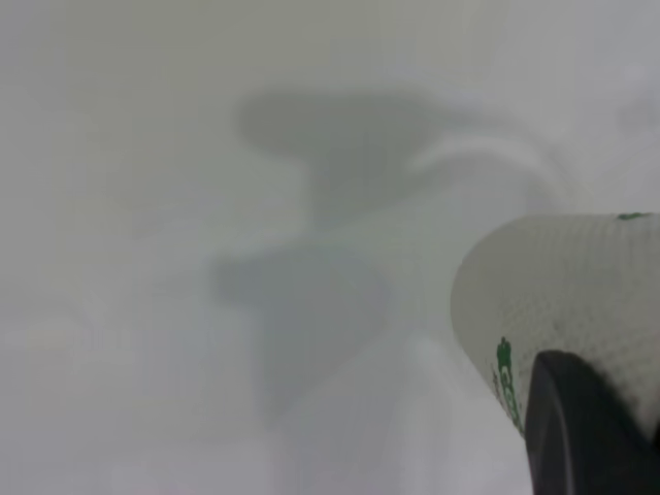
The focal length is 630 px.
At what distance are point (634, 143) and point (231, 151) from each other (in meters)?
0.209

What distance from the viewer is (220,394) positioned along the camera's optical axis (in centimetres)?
34.8

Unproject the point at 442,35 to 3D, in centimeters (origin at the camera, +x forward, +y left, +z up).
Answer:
(32.8, -5.4, 11.3)

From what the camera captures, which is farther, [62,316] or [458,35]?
[62,316]

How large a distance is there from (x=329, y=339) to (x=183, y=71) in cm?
16.3

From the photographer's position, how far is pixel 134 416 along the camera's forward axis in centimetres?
35.1

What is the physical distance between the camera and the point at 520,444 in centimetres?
34.4

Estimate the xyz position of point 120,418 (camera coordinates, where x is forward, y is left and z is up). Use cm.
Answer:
(35.1, 12.0, -9.0)

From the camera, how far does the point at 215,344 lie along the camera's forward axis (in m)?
0.346

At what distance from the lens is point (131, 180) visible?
341 mm

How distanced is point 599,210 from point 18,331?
0.318 metres

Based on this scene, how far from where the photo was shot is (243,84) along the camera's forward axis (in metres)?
0.335

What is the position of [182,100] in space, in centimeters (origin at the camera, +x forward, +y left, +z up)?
(33.7, 8.2, 8.2)

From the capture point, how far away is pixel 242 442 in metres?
0.350

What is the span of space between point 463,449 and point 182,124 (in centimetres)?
23.2

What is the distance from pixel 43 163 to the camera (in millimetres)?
343

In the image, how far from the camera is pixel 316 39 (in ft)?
1.086

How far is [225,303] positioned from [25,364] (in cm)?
11.6

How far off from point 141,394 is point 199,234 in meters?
0.094
